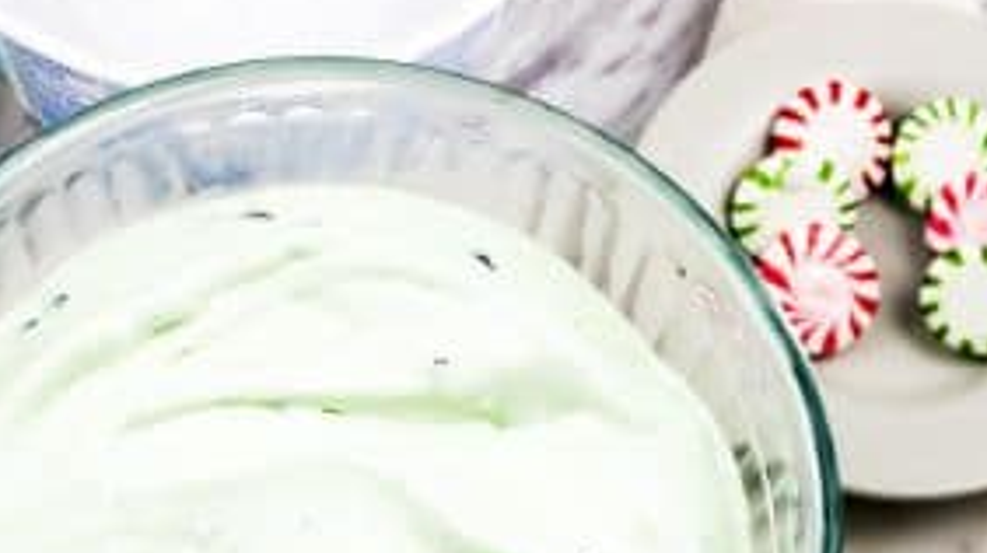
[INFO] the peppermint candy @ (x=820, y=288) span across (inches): 1.0
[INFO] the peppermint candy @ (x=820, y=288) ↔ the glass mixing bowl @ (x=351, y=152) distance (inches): 3.9
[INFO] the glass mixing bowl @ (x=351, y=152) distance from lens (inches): 35.1
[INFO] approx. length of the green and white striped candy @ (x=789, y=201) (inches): 1.0
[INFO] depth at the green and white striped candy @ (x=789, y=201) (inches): 36.8
